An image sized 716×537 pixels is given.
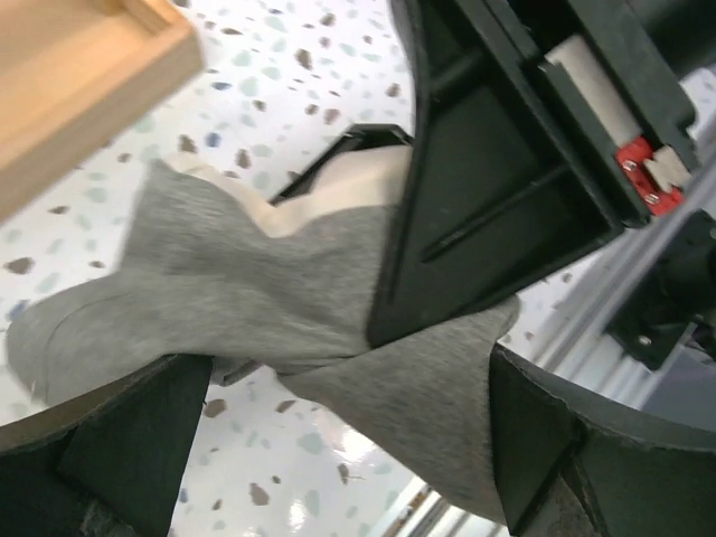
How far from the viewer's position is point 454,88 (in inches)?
4.76

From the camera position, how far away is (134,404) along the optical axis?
0.097 metres

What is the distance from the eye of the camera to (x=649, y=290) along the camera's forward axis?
461 mm

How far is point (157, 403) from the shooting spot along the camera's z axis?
108mm

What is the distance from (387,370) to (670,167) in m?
0.092

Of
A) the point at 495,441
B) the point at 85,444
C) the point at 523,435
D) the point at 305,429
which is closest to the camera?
the point at 85,444

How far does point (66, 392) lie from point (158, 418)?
0.172 feet

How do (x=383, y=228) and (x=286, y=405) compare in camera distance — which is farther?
(x=286, y=405)

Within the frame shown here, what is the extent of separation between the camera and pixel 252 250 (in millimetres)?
131

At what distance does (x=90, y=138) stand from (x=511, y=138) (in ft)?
1.271

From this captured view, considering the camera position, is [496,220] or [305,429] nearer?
[496,220]

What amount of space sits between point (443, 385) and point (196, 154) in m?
0.367

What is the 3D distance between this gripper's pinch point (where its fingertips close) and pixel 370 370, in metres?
0.017

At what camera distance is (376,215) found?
5.39 inches

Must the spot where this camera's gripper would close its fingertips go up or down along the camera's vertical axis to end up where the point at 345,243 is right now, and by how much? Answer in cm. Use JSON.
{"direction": "up", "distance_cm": 3.3}

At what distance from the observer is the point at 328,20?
1.558 ft

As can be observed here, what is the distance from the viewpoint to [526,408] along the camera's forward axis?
100mm

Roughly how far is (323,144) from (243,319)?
337 millimetres

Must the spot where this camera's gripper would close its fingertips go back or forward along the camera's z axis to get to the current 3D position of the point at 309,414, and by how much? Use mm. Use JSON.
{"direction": "forward", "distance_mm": 232}

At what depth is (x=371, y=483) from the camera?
37.7 centimetres

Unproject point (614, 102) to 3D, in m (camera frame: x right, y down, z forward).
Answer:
(0.060, -0.041, 0.104)

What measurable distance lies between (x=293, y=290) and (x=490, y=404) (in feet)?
0.223

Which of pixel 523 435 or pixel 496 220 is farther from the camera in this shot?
pixel 496 220

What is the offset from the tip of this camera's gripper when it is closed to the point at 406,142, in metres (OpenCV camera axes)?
(0.043, -0.134, 0.219)

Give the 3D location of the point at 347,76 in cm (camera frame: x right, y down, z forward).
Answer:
(-1.9, -20.9, 46.3)

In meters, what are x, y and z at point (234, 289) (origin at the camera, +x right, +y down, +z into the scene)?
(-0.041, 0.005, 0.135)

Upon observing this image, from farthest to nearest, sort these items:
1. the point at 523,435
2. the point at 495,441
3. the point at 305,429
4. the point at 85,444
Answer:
1. the point at 305,429
2. the point at 495,441
3. the point at 523,435
4. the point at 85,444
